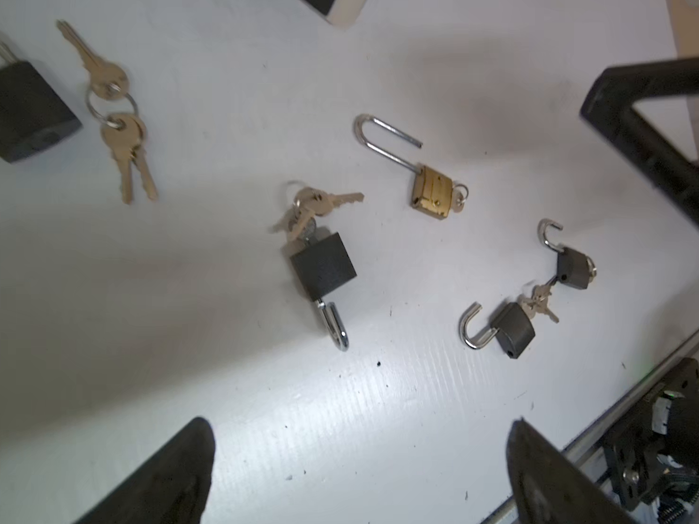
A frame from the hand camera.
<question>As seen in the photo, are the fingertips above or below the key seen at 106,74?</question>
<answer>In the photo, the fingertips are below the key seen at 106,74.</answer>
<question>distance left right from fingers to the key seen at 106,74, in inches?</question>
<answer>4.8 inches to the left, roughly.</answer>
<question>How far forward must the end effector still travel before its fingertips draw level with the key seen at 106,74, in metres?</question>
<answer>That'd be 0.115 metres.</answer>
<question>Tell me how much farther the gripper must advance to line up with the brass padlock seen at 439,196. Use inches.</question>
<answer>About 6.2 inches, forward only.</answer>
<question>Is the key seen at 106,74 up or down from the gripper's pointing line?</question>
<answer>You'd move up.</answer>
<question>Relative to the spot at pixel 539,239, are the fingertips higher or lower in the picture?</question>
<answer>In the picture, the fingertips appear lower than the spot at pixel 539,239.</answer>
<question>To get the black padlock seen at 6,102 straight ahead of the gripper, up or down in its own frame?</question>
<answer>The gripper should go up.</answer>
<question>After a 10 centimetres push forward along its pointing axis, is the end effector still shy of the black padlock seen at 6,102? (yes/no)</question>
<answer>No</answer>
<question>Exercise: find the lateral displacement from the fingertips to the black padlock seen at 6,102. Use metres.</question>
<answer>Estimate: 0.146 metres to the left.</answer>
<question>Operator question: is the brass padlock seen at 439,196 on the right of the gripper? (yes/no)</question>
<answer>Yes</answer>
